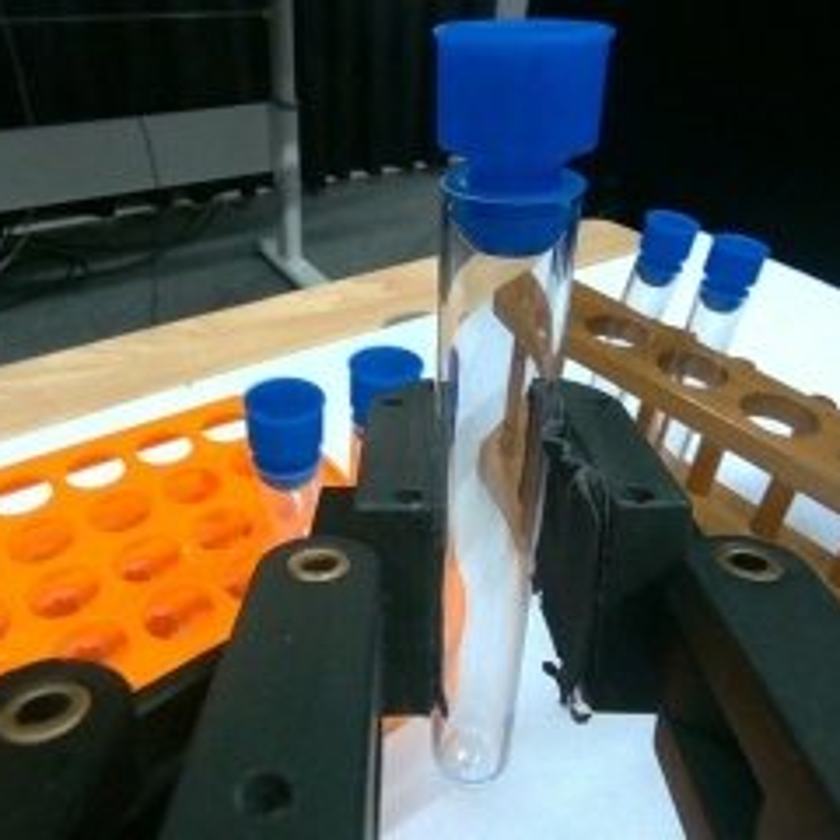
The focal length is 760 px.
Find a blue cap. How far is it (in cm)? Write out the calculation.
Position in the image: (285, 400)
Edge pixels: (283, 379), (283, 488)
Apparent size = 488 - 379 = 109 px
True size ≈ 2.2 cm
Depth = focal length * true size / apparent size = 760 * 2.2 / 109 = 15.3 cm
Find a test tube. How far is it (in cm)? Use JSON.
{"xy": [523, 68], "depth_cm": 5.5}
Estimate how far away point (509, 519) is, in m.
0.08
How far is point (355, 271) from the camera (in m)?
1.91
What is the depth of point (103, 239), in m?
1.98
